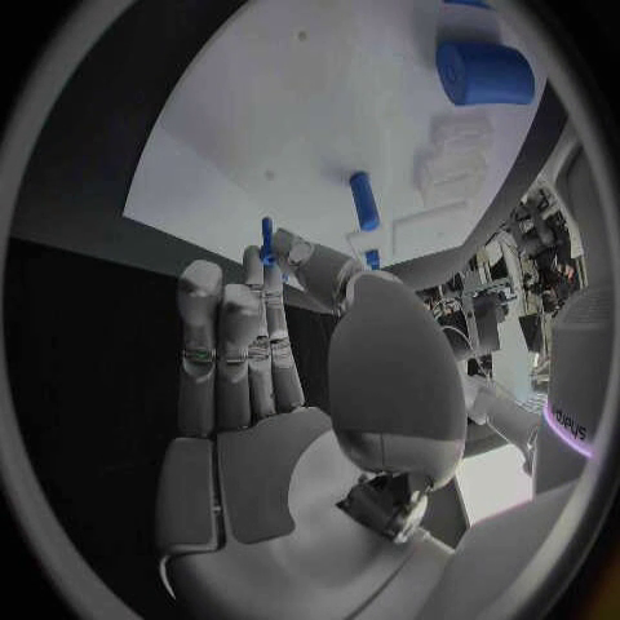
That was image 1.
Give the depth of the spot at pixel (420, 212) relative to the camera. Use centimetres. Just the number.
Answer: 18.7
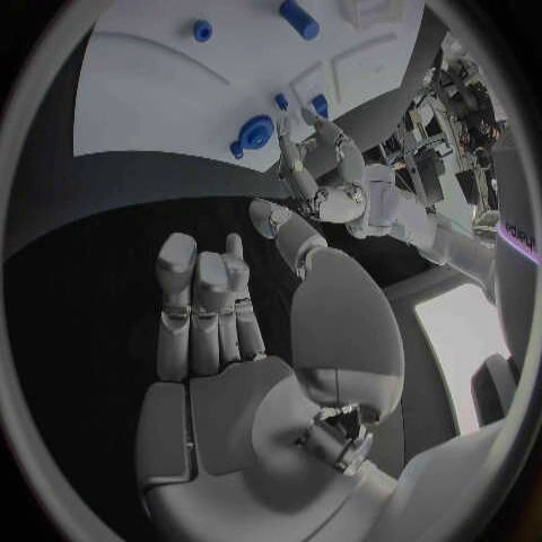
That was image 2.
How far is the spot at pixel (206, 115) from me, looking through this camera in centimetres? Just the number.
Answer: 14.8
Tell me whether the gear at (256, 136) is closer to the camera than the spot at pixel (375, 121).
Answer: Yep
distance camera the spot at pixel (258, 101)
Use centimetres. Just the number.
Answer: 16.2
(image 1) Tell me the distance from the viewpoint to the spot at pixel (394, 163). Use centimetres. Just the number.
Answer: 12.3
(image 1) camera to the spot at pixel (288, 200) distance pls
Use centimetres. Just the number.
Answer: 15.4
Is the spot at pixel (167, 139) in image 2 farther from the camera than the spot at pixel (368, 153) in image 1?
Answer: Yep
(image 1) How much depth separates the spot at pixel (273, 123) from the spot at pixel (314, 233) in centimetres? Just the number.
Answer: 13.5
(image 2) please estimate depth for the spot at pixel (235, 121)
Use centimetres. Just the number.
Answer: 18.2
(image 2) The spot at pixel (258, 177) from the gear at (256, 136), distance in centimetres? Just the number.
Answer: 21.8
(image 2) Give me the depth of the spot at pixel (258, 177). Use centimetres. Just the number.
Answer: 42.2
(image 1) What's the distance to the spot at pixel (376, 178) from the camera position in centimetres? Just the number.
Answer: 14.0
